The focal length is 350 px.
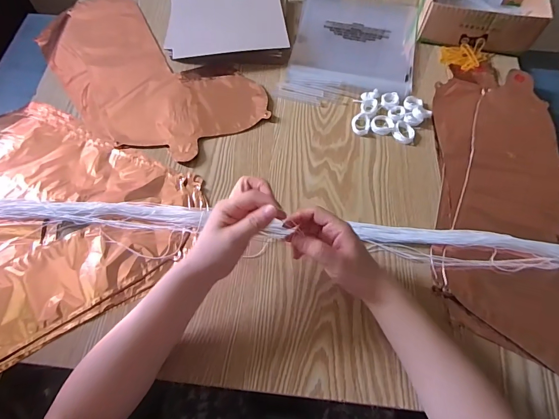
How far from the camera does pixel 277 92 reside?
0.583m

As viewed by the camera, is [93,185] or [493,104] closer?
[93,185]

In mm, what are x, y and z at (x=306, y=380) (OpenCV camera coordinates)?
(30, 196, 408)

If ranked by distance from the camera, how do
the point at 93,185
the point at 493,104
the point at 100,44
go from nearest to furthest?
the point at 93,185, the point at 493,104, the point at 100,44

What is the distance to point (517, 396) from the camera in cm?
41.7

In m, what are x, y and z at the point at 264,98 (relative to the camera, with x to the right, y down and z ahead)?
(-0.025, -0.179, 0.569)

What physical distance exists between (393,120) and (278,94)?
187 millimetres

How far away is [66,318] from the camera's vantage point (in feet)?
1.396

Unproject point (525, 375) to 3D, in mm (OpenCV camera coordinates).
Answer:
(284, 192, 426)

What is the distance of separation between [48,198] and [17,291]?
13.3 cm

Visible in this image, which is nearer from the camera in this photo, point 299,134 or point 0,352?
point 0,352

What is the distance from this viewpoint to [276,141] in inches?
21.47

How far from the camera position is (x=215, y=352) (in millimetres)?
415

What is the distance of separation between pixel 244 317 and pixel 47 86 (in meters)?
0.517

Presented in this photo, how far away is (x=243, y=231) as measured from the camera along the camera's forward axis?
34.4 cm

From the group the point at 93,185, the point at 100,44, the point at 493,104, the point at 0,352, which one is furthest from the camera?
the point at 100,44

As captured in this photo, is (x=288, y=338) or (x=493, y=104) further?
(x=493, y=104)

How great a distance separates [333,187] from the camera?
516mm

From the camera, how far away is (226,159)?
0.532 m

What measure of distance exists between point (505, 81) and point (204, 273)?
1.907 ft

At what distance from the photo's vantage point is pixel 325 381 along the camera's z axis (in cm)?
40.9

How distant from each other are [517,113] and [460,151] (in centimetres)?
11.9

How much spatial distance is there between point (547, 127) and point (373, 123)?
0.260m
